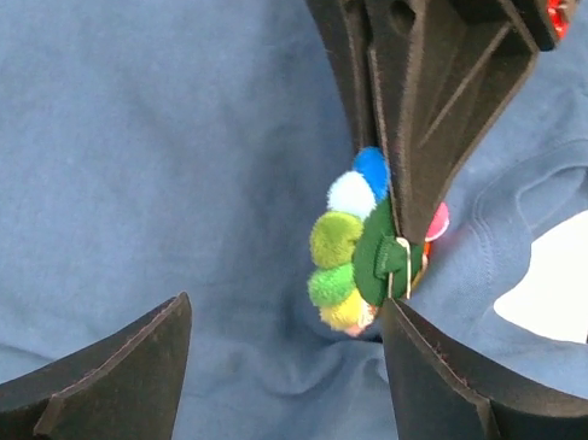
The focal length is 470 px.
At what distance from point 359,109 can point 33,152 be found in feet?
0.466

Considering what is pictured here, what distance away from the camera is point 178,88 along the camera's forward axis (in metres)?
0.227

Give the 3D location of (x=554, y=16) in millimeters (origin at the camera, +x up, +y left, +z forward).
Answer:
(66, -84, 153)

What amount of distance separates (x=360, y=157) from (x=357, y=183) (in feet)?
0.040

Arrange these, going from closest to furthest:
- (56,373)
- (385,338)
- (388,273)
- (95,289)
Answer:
(56,373), (385,338), (388,273), (95,289)

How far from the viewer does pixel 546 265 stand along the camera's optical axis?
0.258 m

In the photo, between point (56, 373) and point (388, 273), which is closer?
point (56, 373)

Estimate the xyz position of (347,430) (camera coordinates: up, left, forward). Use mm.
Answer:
(-98, -25, 213)

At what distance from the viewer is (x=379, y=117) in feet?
0.510

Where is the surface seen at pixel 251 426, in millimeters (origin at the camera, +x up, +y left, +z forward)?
(-91, 19, 204)

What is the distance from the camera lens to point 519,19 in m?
0.152

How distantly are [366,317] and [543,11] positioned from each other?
0.113 meters

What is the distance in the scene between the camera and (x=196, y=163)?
8.75 inches

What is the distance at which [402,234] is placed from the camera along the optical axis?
0.552 ft

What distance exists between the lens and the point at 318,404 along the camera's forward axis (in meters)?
0.212

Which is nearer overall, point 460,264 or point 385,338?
point 385,338

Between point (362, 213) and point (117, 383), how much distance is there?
3.60 inches

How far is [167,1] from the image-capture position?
23.4 cm

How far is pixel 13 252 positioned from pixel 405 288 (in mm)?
161

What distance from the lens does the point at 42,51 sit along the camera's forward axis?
21.7 centimetres

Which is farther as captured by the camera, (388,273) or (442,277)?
(442,277)

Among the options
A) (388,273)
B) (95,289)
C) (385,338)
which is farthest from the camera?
(95,289)

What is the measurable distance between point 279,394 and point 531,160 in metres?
0.185
